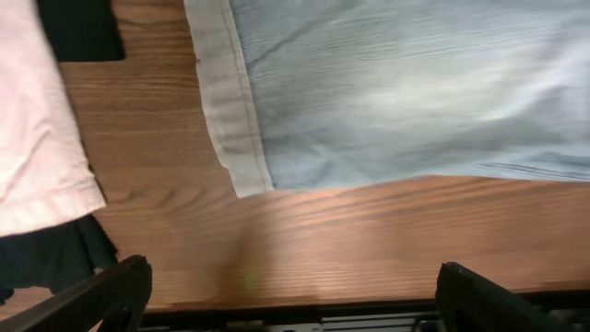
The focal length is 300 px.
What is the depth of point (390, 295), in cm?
40.9
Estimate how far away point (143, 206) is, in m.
0.307
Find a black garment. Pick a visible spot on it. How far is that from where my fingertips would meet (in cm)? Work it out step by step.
Where the fingertips would meet: pixel (293, 272), depth ≈ 9.5 cm
Black garment: pixel (78, 21), depth ≈ 21.1 cm
Ahead = object depth - fingertip depth = 21.1 - 9.5 = 11.6 cm
Right of the fingertips ≈ -15.4 cm
Down from the fingertips ≈ -13.7 cm
Straight-line distance = sqrt(ahead^2 + right^2 + down^2) = sqrt(11.6^2 + (-15.4)^2 + (-13.7)^2) = 23.7 cm
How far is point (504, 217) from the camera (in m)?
0.339
